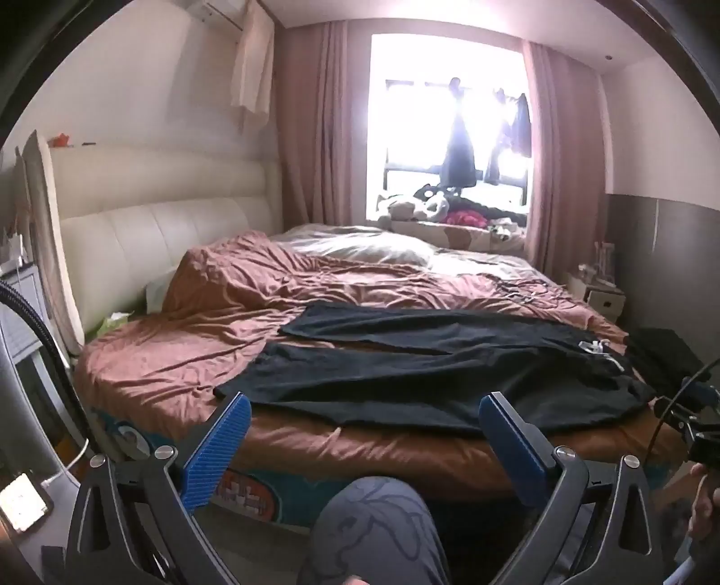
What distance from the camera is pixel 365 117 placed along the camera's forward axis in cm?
152.1

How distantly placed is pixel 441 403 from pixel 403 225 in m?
1.565

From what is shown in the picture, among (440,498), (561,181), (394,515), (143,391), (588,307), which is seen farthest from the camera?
(561,181)

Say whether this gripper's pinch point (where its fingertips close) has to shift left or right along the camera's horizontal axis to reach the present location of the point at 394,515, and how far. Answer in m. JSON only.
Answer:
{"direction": "right", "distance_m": 0.037}

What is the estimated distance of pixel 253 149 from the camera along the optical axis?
149.1cm

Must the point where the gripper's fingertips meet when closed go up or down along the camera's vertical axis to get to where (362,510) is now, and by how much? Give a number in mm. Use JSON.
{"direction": "down", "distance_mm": 187}

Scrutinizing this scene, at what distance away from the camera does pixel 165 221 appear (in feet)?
2.824

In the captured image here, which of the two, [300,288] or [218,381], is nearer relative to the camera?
[218,381]

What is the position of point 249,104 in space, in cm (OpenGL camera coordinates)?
(-61.4, 113.6, -110.6)

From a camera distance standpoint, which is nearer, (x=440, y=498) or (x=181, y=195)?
(x=440, y=498)

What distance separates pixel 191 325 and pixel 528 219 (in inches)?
78.25

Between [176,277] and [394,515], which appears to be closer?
[394,515]

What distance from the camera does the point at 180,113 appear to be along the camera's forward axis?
0.834 metres

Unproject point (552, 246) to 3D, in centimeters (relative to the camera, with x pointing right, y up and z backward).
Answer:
(131.7, 44.5, -153.2)

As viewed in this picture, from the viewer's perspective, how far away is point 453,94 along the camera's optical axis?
1.651m

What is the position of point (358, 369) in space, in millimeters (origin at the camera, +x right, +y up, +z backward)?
(-4, -112, -531)

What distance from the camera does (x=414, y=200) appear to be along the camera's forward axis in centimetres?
184.3

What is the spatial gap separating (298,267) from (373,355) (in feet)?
2.318

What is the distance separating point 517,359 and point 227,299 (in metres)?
0.781

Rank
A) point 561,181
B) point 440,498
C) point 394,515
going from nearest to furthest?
point 394,515, point 440,498, point 561,181

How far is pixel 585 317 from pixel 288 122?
6.712 feet

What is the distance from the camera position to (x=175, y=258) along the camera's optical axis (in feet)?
2.978

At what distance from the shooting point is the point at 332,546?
20.7 centimetres

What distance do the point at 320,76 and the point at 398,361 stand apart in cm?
193.8

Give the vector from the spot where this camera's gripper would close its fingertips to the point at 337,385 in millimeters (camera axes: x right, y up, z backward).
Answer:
(-40, -91, -329)

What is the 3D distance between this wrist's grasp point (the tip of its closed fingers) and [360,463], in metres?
0.260

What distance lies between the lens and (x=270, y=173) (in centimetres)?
168.0
